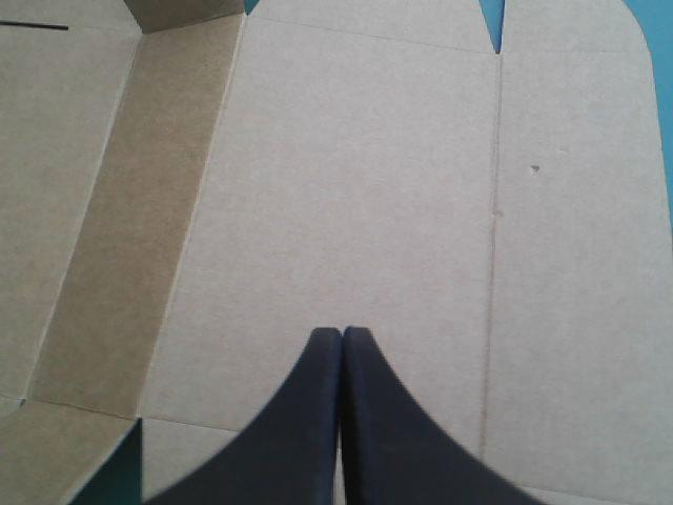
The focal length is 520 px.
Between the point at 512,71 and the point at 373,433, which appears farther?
the point at 512,71

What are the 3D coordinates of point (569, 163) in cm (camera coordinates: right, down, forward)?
(14.5, -4.0, 32.5)

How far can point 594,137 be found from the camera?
1.091ft

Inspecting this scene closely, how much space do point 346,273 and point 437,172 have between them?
0.08 metres

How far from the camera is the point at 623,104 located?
1.122ft

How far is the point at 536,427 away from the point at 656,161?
0.18m

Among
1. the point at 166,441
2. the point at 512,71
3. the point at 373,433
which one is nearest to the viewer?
the point at 373,433

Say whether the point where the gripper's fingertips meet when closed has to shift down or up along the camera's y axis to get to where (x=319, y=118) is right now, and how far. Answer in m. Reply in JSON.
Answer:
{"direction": "up", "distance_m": 0.103}

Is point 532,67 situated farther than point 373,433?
Yes

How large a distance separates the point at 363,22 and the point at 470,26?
0.240 ft

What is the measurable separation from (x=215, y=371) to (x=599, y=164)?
26.0 centimetres

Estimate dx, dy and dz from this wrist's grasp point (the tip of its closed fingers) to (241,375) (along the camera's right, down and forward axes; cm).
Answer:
(-5.0, 4.3, 14.5)

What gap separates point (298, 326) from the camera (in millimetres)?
280

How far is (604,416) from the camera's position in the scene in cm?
27.2

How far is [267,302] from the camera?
28.7 centimetres

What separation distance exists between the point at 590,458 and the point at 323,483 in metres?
0.25

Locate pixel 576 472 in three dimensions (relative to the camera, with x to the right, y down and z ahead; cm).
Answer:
(12.0, 12.2, 26.1)

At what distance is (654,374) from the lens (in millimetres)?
281

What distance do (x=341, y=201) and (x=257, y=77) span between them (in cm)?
10.8

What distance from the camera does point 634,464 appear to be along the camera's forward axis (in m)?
0.26

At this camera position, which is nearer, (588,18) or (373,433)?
(373,433)

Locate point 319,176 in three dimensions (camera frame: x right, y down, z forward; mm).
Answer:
(-10, -32, 321)

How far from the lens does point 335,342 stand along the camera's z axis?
0.11 m

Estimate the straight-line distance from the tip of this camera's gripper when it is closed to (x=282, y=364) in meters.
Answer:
0.15

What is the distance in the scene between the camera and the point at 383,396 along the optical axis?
0.09 metres

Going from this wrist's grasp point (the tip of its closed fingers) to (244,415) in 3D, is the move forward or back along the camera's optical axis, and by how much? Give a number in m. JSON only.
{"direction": "forward", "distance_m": 0.136}

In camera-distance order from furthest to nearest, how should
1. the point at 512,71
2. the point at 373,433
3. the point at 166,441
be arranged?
the point at 512,71 → the point at 166,441 → the point at 373,433
